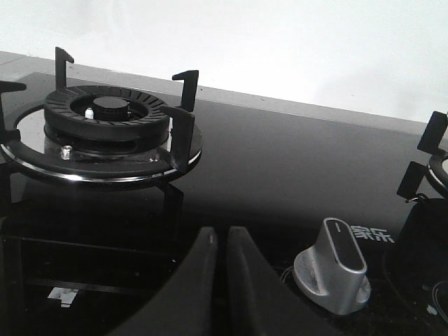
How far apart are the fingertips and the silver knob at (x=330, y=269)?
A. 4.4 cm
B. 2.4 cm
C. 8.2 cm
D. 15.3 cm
C
